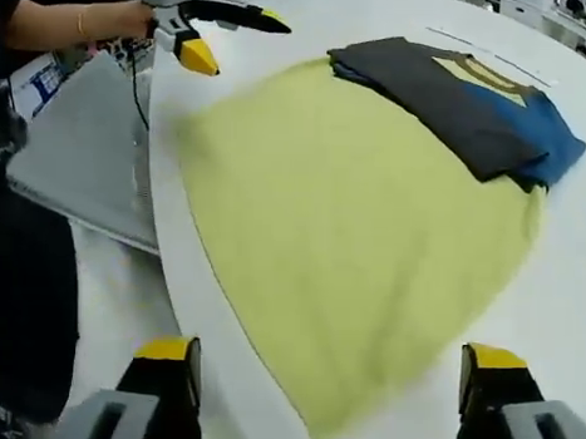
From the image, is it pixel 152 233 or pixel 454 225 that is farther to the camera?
pixel 152 233

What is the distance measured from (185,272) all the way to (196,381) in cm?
11.3

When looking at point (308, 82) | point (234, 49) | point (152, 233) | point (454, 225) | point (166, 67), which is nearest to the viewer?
point (454, 225)

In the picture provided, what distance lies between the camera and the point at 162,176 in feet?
0.86

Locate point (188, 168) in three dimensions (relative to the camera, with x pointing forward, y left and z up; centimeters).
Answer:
(25.5, 10.8, 5.2)

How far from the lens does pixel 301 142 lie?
0.774ft

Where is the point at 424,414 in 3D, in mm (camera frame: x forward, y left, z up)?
(99, -65, -104)

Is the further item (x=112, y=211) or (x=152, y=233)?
(x=152, y=233)

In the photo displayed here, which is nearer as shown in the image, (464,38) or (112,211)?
(112,211)

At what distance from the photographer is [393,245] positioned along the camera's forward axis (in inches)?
6.29

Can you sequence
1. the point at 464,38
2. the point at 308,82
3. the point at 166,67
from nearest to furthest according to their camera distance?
the point at 308,82, the point at 464,38, the point at 166,67

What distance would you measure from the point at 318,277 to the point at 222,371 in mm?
85

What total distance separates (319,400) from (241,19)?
0.37 meters

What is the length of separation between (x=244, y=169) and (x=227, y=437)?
207 mm

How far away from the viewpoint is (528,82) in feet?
0.80

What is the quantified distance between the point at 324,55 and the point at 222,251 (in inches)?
13.17

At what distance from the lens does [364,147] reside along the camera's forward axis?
21.5cm

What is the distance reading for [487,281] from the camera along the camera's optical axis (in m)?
0.13

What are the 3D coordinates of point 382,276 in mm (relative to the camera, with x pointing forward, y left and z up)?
(150, -53, -35)

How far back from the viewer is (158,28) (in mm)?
197

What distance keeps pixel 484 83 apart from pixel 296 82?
0.25 m

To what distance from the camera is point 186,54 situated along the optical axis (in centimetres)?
20.8

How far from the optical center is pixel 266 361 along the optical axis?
13.7cm
